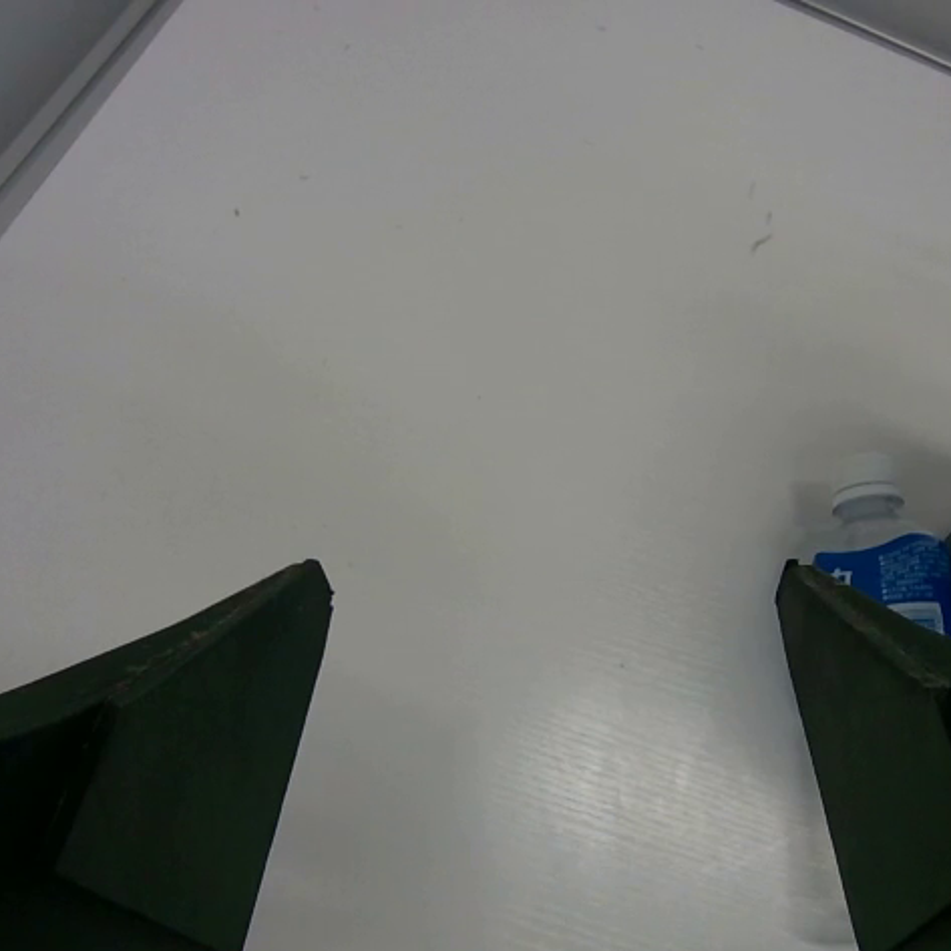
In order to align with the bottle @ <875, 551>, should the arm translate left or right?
right
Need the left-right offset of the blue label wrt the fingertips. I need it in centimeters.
right: 14.2 cm
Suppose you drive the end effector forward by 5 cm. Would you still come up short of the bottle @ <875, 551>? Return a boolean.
true
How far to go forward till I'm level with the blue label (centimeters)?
10.0 cm
